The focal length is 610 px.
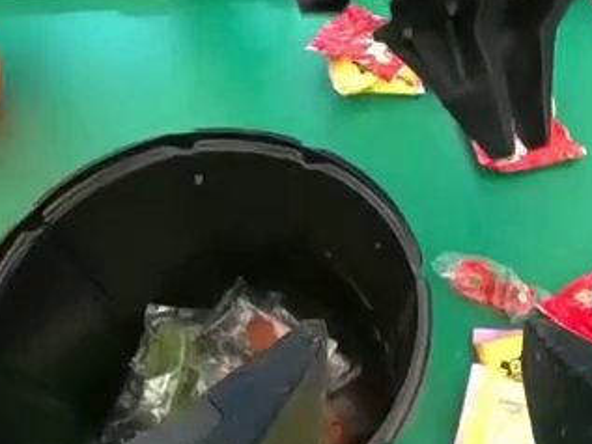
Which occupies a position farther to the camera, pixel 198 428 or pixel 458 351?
pixel 458 351

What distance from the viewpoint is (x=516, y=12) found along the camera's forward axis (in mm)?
284

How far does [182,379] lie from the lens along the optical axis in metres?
0.316

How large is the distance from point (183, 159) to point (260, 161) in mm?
35

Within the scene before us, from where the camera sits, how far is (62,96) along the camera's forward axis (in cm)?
50.3

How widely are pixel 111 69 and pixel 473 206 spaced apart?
316mm

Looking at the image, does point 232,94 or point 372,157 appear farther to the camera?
point 232,94

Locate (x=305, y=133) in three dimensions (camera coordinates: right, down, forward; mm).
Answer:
(8, -66, 455)

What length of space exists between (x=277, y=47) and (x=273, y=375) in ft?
1.524

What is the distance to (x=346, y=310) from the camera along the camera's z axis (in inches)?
12.93

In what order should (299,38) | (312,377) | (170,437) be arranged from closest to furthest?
(170,437) → (312,377) → (299,38)

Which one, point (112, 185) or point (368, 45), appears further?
point (368, 45)

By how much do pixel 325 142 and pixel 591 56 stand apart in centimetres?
23.2

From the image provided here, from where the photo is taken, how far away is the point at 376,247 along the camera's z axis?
0.267m

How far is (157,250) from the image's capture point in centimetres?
31.6

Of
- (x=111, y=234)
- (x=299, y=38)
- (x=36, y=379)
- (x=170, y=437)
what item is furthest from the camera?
(x=299, y=38)

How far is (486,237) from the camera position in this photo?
0.386 m

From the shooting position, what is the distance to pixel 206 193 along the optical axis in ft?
0.991

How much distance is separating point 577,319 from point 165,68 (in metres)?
0.371

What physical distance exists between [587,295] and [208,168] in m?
0.227

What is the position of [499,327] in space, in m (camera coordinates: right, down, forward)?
(0.121, 0.063, 0.348)

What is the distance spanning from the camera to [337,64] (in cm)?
46.8

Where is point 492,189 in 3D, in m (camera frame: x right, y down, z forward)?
(0.136, -0.023, 0.408)
